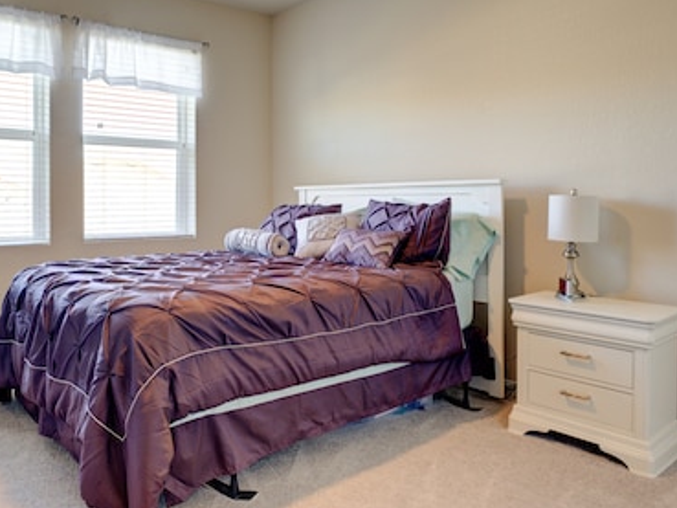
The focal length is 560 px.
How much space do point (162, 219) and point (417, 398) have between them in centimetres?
245

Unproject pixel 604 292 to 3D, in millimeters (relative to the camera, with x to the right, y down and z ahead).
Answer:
(1310, 170, 3105)

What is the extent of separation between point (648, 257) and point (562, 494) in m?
1.23

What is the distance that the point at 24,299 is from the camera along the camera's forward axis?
263 cm

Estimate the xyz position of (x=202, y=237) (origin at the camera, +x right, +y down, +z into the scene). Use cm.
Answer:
(-114, -14, 460)

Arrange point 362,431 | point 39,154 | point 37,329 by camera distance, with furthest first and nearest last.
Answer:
point 39,154 → point 362,431 → point 37,329

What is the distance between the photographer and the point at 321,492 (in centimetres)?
229

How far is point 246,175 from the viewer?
4.86 m

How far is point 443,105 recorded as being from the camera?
3.73 m

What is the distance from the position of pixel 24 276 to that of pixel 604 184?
119 inches

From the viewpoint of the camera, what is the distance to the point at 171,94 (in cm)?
427

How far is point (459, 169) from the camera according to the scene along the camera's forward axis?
3686 mm

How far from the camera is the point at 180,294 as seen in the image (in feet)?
7.12

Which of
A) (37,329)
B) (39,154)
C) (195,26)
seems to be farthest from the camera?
(195,26)

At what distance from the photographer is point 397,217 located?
3.36 meters

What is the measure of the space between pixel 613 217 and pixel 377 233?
1164 mm

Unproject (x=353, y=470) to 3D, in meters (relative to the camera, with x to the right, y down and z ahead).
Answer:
(0.04, 0.88, 2.48)

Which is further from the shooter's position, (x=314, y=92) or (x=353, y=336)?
(x=314, y=92)

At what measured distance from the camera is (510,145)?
11.2 feet

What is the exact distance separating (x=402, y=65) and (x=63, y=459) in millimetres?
3140

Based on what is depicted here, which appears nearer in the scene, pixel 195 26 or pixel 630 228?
pixel 630 228

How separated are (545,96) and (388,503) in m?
2.27
